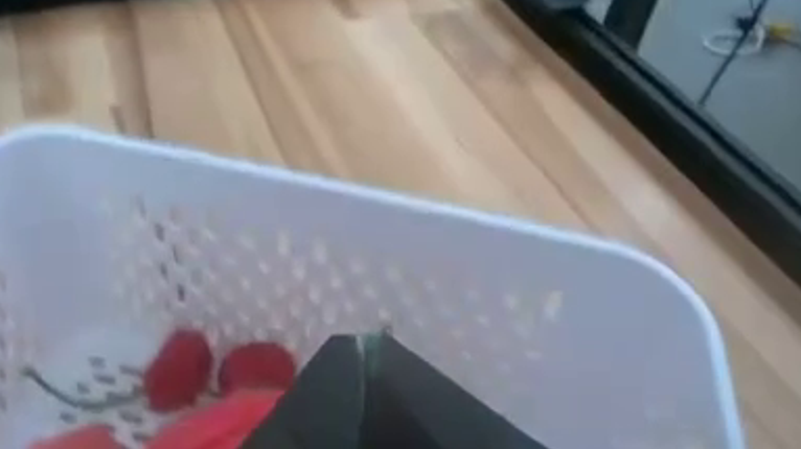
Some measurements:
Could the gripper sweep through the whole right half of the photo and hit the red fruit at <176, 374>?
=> no
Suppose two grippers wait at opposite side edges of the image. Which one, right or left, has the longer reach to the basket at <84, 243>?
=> right
